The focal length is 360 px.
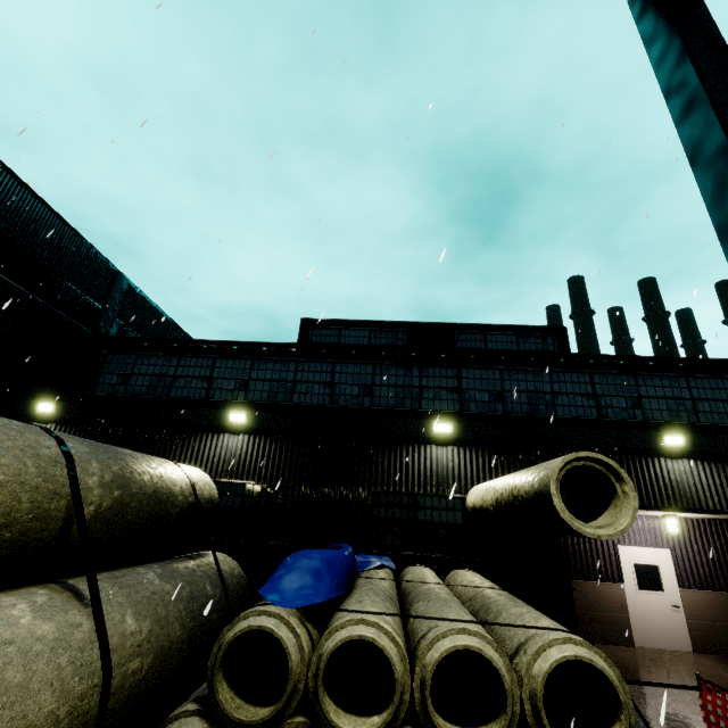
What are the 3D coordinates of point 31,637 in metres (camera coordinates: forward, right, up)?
(3.22, -2.94, -2.42)

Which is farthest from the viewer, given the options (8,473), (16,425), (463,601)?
(463,601)

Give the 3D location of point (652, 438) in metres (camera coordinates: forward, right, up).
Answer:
(10.00, 7.92, -2.05)

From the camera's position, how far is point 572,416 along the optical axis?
34.4 ft

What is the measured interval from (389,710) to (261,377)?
9.09 meters

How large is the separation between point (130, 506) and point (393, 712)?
4.38 metres

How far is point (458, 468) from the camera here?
32.7 feet

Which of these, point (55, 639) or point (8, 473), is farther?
point (8, 473)

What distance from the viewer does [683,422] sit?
10172 millimetres

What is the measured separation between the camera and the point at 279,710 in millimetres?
3631

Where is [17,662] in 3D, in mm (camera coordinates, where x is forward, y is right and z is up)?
(2990, -2845, -2453)

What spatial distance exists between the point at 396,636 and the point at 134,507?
13.8 ft

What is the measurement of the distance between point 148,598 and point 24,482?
2.20 metres

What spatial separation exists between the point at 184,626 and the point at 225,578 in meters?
1.83

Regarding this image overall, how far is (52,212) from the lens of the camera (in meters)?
17.1

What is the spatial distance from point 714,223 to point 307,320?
14.6m

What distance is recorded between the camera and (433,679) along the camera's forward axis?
15.5 feet

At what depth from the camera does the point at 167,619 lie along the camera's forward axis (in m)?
4.88

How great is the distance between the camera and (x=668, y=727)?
19.8 feet

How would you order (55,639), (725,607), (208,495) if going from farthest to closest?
(725,607), (208,495), (55,639)

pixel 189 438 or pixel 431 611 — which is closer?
pixel 431 611

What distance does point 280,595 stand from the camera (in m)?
4.40

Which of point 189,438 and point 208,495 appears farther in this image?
point 189,438
